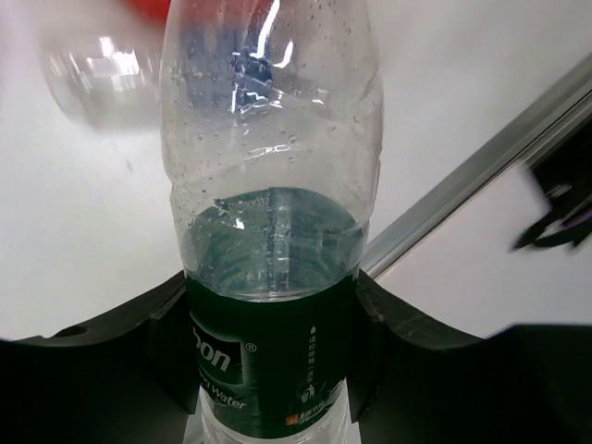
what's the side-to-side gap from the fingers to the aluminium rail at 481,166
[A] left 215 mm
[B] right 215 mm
B

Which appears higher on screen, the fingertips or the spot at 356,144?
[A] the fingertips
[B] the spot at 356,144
B

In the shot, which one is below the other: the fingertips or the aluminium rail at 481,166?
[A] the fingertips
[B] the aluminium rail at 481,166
A

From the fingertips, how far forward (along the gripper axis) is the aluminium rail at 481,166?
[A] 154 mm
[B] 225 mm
B

